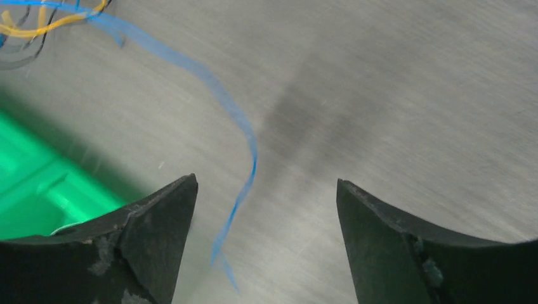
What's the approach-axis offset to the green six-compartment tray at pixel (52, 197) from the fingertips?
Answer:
roughly 2.9 centimeters
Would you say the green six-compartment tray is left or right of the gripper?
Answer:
left
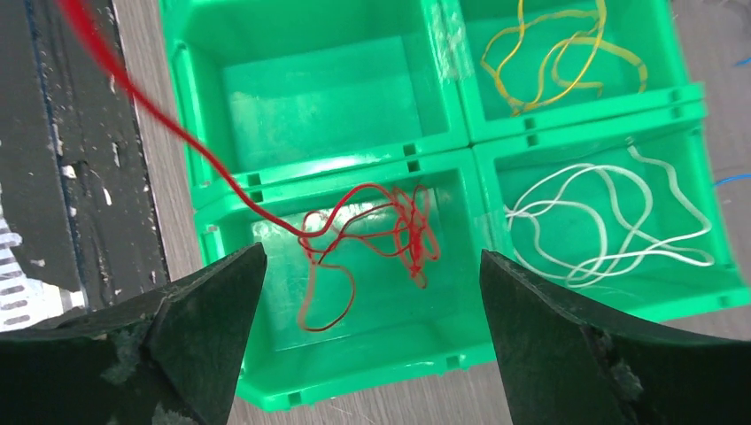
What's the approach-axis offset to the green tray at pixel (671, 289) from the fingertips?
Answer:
roughly 3.1 centimeters
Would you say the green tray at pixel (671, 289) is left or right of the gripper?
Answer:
right
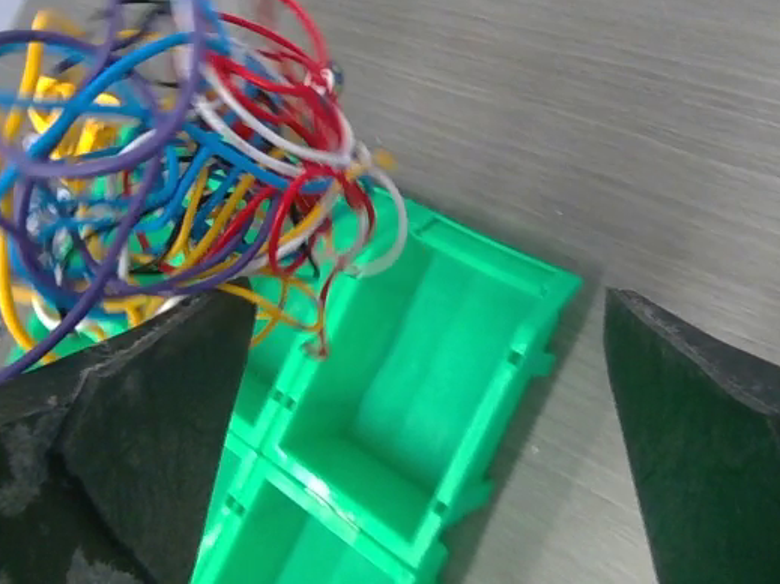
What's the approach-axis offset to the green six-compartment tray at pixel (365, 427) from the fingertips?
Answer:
roughly 9.7 centimeters
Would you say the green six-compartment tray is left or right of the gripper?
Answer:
left
